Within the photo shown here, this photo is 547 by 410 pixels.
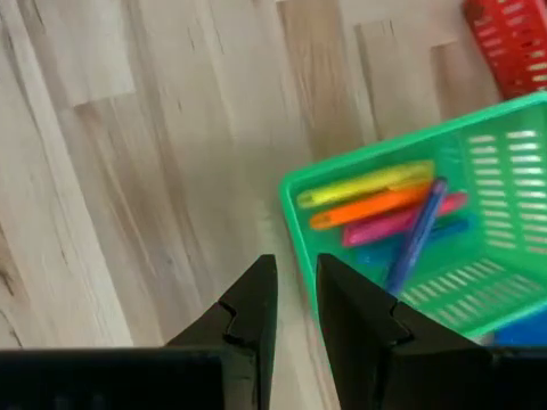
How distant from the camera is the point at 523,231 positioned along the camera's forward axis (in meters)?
0.226

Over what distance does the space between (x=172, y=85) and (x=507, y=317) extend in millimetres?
221

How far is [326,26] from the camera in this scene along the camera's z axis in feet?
0.714

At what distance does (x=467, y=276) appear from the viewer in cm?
24.0

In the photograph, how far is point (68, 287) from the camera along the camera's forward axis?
0.203m

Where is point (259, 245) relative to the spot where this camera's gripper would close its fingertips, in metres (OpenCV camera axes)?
(-0.017, 0.006, 0.115)

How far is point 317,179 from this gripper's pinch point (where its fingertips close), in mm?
118

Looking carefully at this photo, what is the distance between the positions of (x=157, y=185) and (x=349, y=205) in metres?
0.111

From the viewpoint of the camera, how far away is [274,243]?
227 mm

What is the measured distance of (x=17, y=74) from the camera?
18.5 centimetres

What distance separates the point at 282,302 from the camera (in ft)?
0.763

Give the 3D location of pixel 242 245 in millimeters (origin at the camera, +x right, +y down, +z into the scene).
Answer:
(-19, 24, 222)

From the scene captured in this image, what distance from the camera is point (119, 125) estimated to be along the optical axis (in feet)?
0.653

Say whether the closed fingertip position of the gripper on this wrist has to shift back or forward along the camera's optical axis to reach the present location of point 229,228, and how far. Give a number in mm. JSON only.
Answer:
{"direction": "forward", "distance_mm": 110}

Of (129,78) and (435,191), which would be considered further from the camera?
(435,191)

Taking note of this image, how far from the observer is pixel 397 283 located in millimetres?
218

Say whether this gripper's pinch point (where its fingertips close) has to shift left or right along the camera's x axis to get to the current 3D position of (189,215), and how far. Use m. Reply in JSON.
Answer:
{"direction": "left", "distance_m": 0.057}

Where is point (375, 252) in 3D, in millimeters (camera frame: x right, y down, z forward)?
(63, 29, 232)

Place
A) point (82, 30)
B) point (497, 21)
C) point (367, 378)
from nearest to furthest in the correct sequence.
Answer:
point (367, 378), point (82, 30), point (497, 21)

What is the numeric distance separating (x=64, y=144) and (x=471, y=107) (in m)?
0.248

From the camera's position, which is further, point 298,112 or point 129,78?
point 298,112

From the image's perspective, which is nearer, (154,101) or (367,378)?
(367,378)

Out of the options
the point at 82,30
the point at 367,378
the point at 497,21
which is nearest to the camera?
the point at 367,378

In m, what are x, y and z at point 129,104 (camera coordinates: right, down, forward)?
(-0.078, -0.055, 0.199)

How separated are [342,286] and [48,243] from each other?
18.0 centimetres

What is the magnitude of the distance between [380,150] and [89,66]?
15.5cm

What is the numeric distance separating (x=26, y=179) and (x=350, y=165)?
18.0 cm
